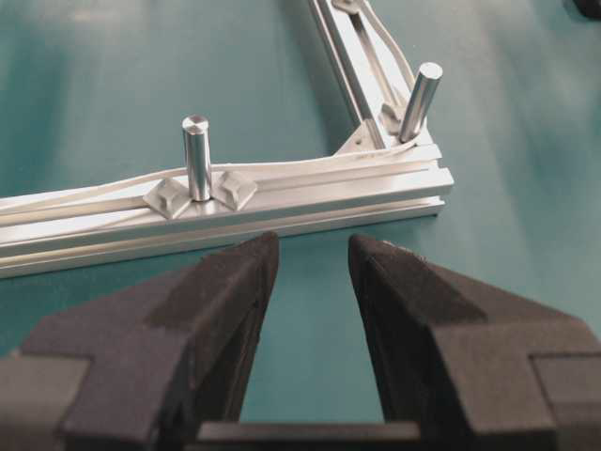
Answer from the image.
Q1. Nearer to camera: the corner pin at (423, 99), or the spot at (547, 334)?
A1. The spot at (547, 334) is the nearer one.

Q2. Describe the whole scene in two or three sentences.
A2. A silver metal frame made of two grooved bars meeting at a corner rests on a dark green surface. Two round metal pins stand up from it, one partway along the front bar and one near the corner. Two dark fingers reach in from the bottom of the view.

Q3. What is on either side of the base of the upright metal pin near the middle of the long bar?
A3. Small angular metal pieces

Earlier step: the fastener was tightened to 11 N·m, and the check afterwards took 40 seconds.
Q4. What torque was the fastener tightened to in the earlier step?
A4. 11 N·m

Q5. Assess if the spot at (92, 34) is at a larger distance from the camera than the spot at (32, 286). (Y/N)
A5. Y

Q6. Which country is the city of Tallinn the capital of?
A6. Tallinn is the capital of Estonia.

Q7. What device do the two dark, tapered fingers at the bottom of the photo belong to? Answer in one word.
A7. Gripper

